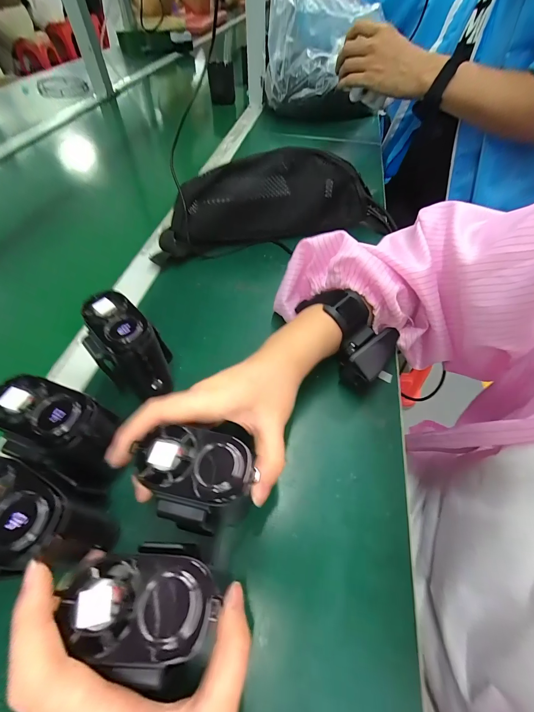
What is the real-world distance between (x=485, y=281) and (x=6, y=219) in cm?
142.2

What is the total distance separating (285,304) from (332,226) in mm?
212

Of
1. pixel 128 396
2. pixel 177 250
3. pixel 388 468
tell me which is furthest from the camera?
pixel 177 250

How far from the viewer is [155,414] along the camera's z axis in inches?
7.40

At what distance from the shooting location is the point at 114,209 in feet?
3.830

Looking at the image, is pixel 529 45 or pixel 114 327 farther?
pixel 529 45

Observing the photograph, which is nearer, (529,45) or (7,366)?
(529,45)

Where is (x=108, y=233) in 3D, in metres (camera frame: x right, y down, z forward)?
(-0.648, -0.501, 1.242)

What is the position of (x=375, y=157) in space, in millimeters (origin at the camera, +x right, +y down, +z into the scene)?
(268, -492, 753)

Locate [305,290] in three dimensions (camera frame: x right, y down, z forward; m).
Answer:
(0.043, -0.073, 0.338)

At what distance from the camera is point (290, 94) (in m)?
0.695

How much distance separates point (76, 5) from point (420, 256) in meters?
0.997

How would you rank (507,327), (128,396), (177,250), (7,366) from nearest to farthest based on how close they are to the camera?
(507,327), (128,396), (177,250), (7,366)

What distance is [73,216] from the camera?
115.1cm

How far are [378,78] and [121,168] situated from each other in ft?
2.889

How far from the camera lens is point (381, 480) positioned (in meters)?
0.245

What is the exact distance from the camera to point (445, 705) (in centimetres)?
23.2

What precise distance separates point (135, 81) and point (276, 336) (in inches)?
59.66

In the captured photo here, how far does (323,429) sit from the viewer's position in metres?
0.268

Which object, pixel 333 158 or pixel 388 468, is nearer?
pixel 388 468

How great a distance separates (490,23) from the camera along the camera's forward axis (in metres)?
0.433

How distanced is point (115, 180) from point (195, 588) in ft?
4.233

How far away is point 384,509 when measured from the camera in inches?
9.15
